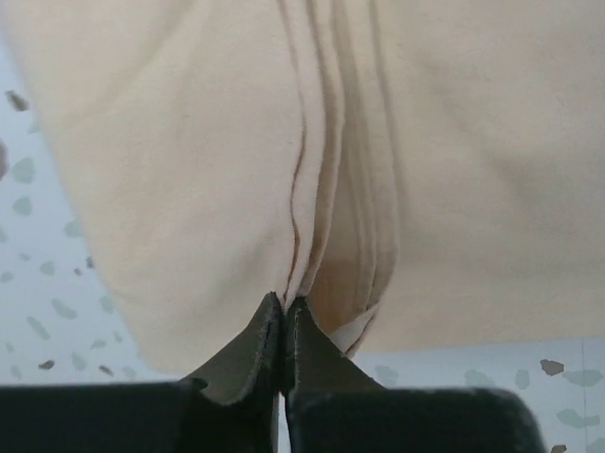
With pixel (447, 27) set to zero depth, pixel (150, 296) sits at 6.3 cm.
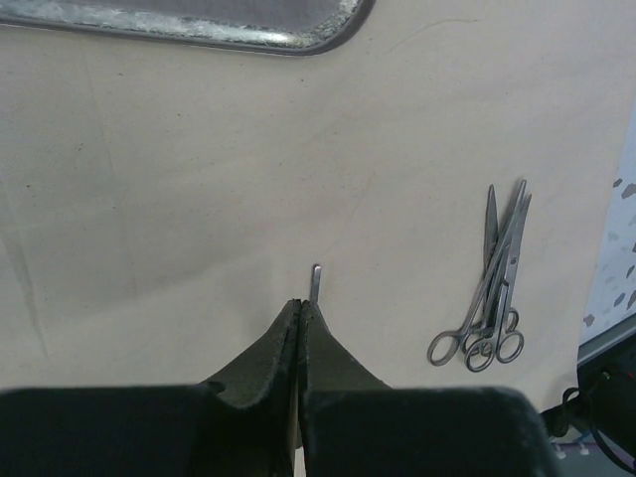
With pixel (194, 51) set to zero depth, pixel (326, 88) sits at 2.6 cm.
